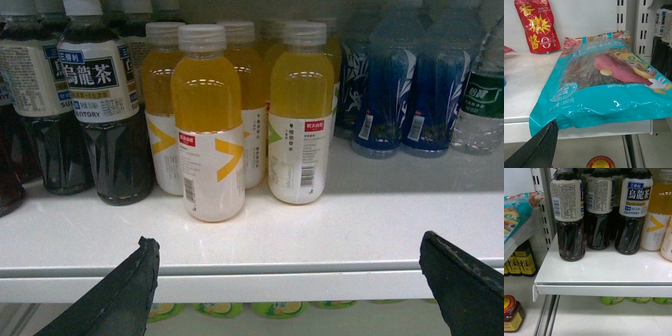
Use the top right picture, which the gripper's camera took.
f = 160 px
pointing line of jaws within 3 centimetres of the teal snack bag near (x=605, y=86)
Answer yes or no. No.
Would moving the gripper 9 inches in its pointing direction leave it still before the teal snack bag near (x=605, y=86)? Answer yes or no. No.
